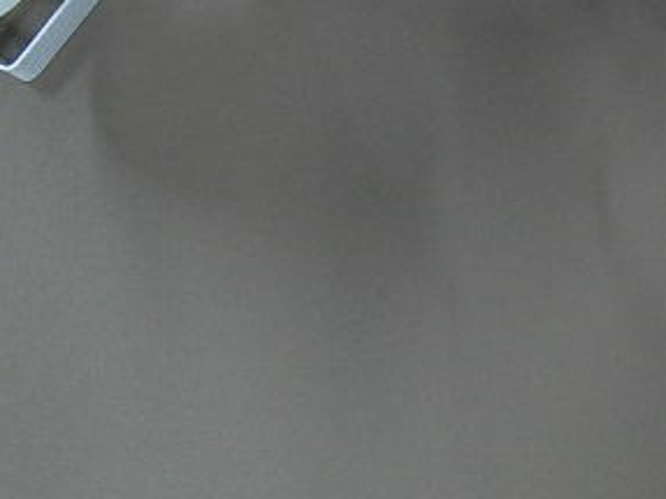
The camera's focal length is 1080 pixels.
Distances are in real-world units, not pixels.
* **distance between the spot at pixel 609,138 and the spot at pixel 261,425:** 14.7 cm
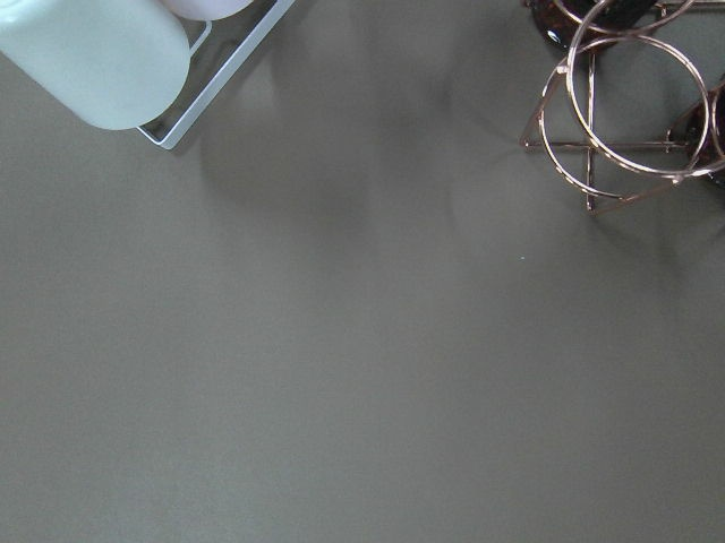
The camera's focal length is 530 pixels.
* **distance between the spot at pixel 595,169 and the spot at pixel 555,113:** 4.4 cm
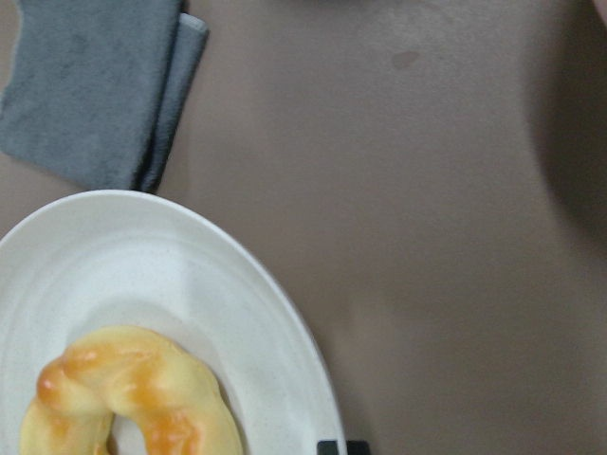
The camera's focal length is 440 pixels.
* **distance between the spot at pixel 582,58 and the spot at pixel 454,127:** 5.9 cm
